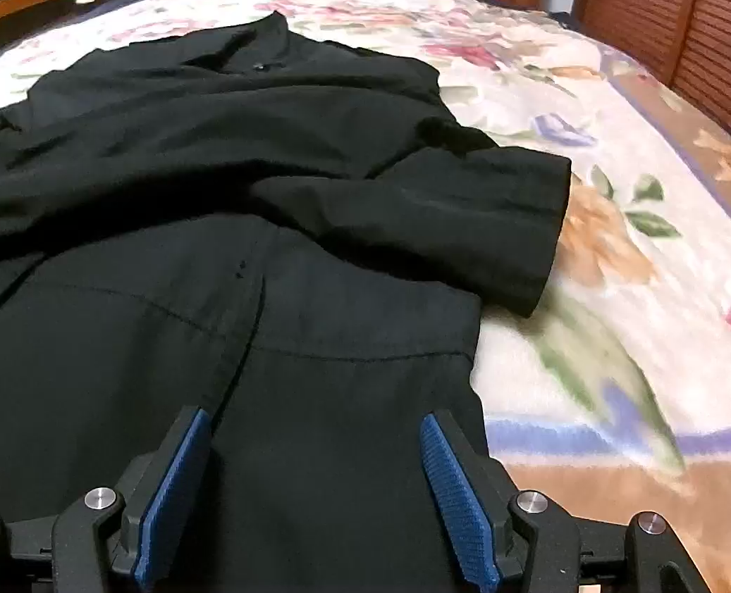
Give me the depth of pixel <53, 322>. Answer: 130 mm
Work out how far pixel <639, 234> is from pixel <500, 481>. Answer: 267 mm
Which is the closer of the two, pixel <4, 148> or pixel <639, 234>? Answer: pixel <4, 148>
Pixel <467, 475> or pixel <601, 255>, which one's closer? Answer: pixel <467, 475>
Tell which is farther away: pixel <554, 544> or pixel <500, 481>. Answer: pixel <500, 481>
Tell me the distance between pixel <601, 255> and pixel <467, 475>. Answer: 210 mm
